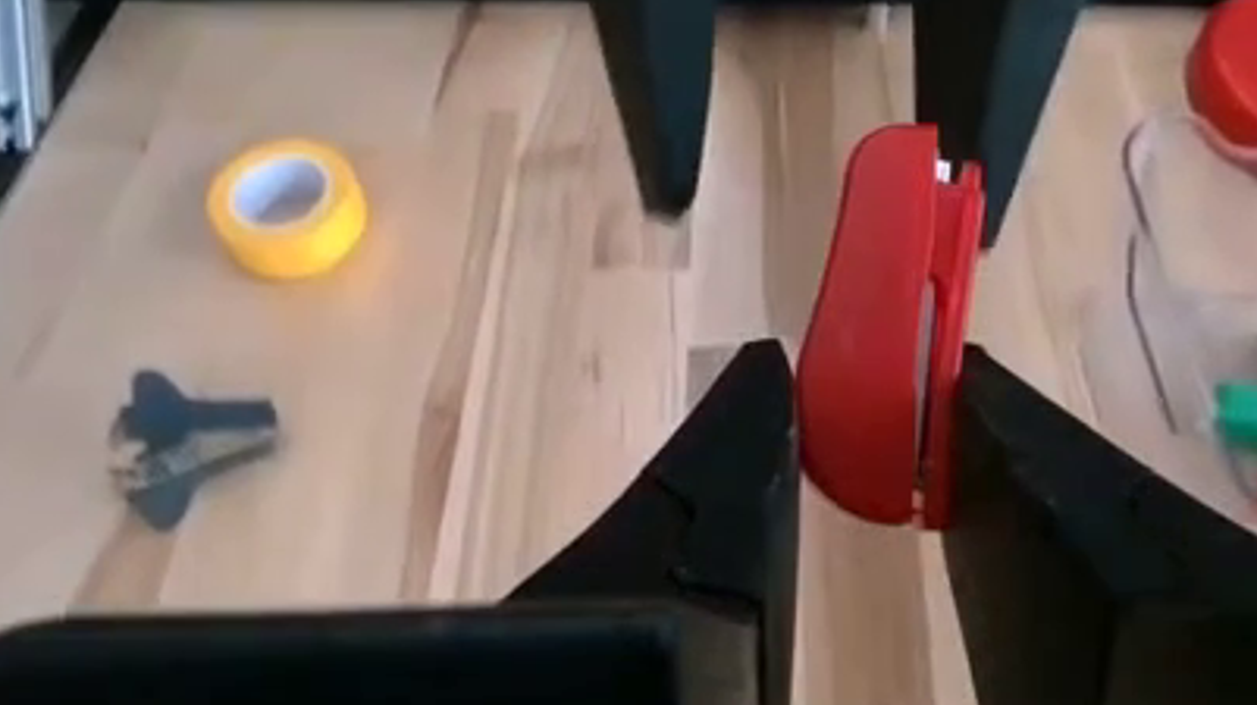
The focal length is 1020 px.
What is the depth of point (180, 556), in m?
0.37
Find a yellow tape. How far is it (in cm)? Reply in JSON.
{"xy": [283, 208], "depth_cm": 45.9}
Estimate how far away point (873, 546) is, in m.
0.38
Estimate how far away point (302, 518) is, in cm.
37.8
